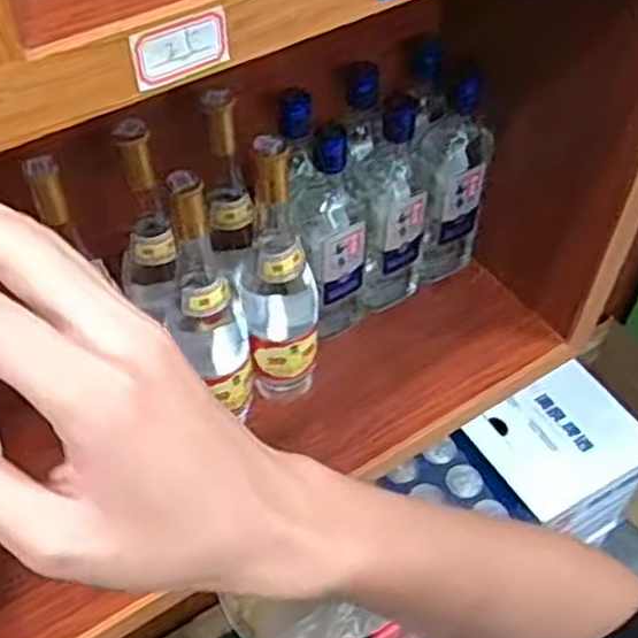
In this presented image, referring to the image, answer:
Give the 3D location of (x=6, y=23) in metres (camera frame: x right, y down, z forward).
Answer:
(-0.111, -0.104, 0.304)

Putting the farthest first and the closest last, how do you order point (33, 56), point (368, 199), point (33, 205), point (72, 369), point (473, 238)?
point (473, 238) > point (368, 199) > point (33, 205) > point (33, 56) > point (72, 369)

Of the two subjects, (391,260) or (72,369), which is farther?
(391,260)

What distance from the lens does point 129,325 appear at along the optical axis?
245 mm

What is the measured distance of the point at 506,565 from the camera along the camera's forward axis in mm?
370

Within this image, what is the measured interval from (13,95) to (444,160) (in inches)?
20.81

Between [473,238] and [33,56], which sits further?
[473,238]

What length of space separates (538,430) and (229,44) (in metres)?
0.96

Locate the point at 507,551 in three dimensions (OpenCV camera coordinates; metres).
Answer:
(0.089, 0.109, 0.374)

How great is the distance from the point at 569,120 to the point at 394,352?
310 millimetres

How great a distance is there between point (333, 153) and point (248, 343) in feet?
0.61

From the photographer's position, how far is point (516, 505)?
3.760ft

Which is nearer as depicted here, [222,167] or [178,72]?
[178,72]

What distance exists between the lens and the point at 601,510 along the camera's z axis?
4.158 feet

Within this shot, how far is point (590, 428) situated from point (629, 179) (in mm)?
620

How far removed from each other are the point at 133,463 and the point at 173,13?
0.638ft

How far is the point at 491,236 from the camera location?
34.66 inches

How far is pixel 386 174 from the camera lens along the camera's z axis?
0.77 meters

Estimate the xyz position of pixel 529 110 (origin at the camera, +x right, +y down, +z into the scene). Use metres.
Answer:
(0.193, -0.188, 0.764)

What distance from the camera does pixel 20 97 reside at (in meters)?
0.32

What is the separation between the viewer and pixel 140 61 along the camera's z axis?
0.34 m

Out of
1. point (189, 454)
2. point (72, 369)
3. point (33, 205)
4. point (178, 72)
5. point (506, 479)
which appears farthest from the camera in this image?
point (506, 479)

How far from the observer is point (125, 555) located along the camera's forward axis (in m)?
0.24
